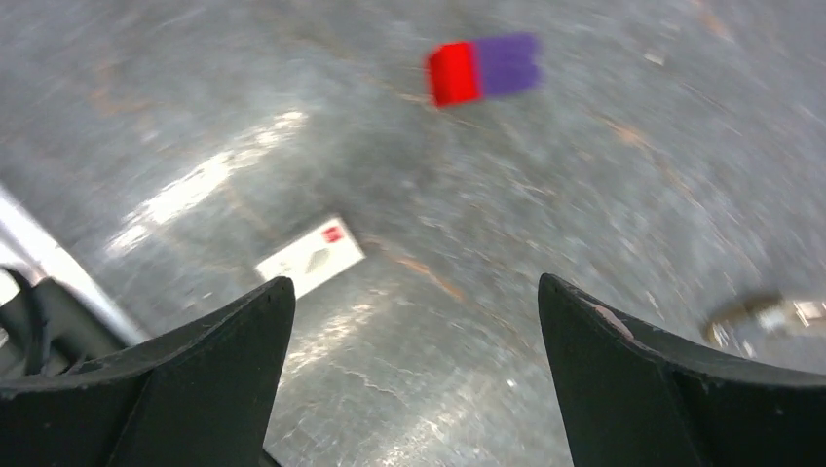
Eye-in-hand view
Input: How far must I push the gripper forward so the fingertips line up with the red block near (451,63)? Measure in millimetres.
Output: 139 millimetres.
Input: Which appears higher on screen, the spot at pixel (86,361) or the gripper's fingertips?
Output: The gripper's fingertips.
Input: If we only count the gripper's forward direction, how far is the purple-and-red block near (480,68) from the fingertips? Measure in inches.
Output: 5.5 inches.
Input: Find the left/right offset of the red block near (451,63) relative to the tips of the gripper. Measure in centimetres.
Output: 2.0 centimetres right.
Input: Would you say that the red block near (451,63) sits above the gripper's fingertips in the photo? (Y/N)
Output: Y.
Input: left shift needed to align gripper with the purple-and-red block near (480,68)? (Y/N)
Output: N.
